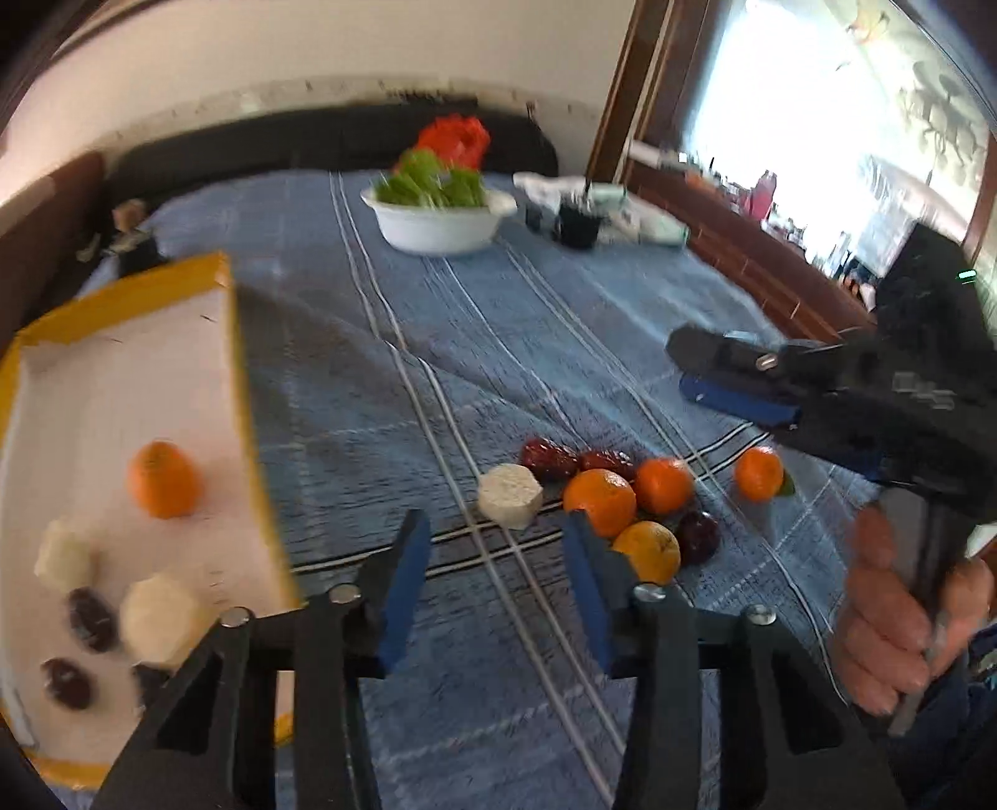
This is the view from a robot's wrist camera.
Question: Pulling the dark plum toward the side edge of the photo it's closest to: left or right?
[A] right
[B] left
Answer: A

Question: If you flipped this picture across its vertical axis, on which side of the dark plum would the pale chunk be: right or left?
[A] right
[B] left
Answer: A

